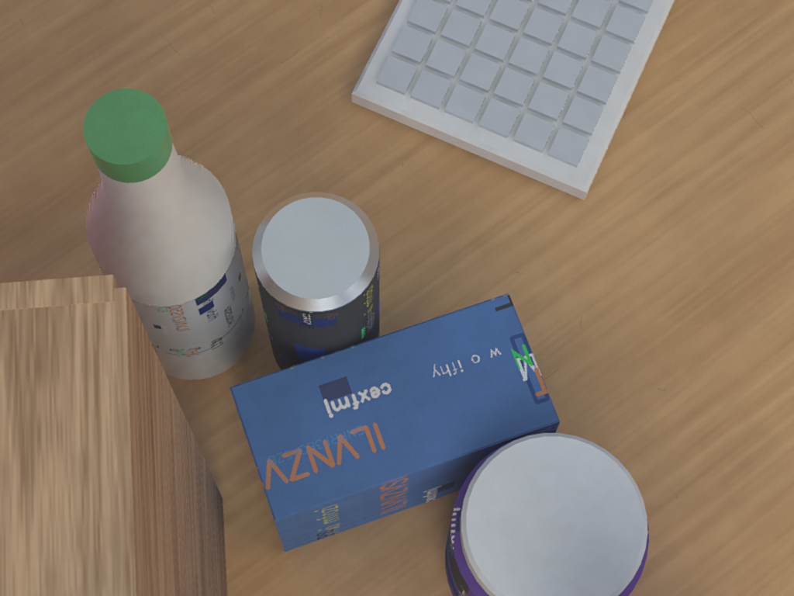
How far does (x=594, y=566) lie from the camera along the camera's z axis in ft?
2.194

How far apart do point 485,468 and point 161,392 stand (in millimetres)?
178

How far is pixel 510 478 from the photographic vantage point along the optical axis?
0.680m

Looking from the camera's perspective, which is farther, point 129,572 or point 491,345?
point 491,345

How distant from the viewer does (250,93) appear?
0.843m

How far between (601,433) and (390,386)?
0.129 metres

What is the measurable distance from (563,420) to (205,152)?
0.227 meters

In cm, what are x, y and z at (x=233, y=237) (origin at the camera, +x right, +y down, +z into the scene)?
(-6.9, -2.5, 68.4)

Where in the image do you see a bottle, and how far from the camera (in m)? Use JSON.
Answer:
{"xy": [167, 237], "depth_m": 0.641}

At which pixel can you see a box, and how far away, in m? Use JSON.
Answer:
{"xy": [391, 419], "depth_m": 0.708}

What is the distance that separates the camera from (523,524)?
0.674 metres

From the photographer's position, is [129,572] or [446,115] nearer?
[129,572]

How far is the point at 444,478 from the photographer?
2.416 feet

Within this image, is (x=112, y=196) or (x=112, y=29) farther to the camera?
(x=112, y=29)

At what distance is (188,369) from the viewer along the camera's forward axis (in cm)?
77.7

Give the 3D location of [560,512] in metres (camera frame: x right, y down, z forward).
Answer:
(0.068, 0.089, 0.676)

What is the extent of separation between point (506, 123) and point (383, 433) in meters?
0.196

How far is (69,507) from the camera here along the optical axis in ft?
1.508

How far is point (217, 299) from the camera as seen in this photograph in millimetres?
704
